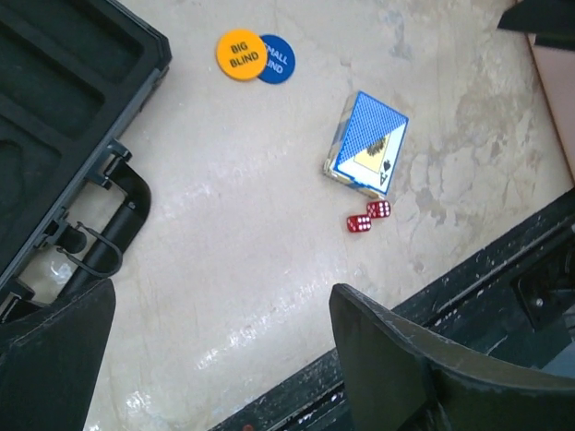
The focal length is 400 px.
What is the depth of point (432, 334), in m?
0.095
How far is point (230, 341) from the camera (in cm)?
36.5
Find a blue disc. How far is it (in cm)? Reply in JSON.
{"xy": [281, 62], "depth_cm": 39.3}
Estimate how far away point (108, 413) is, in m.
0.330
